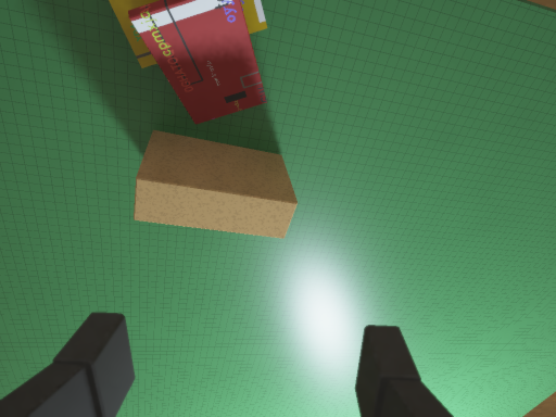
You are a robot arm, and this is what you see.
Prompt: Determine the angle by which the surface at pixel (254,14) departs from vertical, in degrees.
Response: 90

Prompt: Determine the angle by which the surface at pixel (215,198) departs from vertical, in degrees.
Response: 90

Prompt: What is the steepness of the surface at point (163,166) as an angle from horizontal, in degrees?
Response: 90

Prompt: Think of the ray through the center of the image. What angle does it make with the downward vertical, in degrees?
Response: 37

